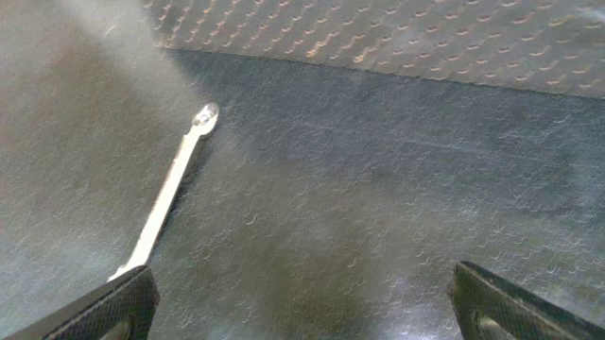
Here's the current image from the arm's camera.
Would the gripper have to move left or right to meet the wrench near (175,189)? left
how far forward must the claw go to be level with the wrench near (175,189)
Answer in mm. 171
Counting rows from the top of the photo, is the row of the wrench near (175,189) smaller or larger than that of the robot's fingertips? smaller
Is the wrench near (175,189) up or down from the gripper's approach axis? down
